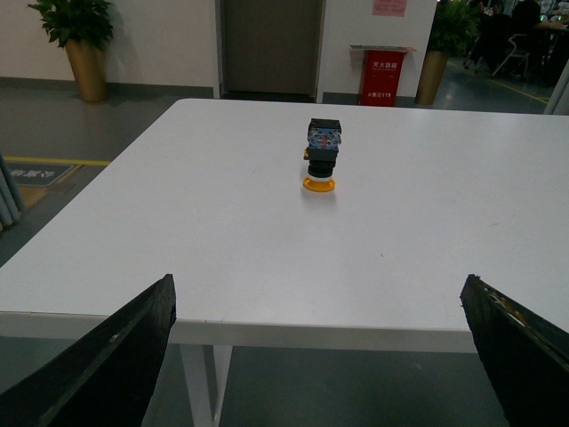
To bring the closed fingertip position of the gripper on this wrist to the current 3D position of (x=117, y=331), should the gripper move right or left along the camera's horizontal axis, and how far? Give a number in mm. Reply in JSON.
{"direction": "left", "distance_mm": 44}

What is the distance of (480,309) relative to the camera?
0.302 ft

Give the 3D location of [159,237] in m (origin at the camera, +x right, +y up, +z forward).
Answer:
(-0.120, -0.018, 0.340)

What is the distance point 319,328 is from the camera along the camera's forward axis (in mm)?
255

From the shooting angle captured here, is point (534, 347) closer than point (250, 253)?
Yes

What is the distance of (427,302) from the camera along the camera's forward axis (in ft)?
0.915

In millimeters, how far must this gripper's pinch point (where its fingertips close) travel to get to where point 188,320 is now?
178

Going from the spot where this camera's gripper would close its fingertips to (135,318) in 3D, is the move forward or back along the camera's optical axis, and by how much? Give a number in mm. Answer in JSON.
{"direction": "back", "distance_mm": 22}

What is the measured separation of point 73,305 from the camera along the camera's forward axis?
262 mm

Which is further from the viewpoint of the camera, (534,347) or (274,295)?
(274,295)

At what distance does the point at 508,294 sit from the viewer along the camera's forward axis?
0.293 meters

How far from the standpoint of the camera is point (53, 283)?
0.281 m

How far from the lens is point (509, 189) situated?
46.8 cm

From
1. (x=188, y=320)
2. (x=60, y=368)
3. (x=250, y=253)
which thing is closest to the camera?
(x=60, y=368)

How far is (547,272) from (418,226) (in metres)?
0.119

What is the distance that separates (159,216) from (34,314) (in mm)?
147

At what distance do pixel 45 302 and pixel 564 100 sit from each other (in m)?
1.263

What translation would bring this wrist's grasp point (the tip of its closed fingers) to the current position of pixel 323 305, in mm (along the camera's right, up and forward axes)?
(21, -45, 169)

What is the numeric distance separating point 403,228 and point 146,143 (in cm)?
40.4

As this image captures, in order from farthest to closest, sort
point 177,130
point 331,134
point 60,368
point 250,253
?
point 177,130, point 331,134, point 250,253, point 60,368

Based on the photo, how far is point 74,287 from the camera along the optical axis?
278mm

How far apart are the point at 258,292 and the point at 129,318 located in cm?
20.4

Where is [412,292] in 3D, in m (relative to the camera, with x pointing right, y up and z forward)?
(0.104, -0.060, 0.288)

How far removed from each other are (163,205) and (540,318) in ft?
1.203

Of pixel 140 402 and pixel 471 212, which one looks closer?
pixel 140 402

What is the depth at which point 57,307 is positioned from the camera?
0.259 metres

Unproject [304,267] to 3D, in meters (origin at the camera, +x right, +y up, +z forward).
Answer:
(0.018, -0.042, 0.309)
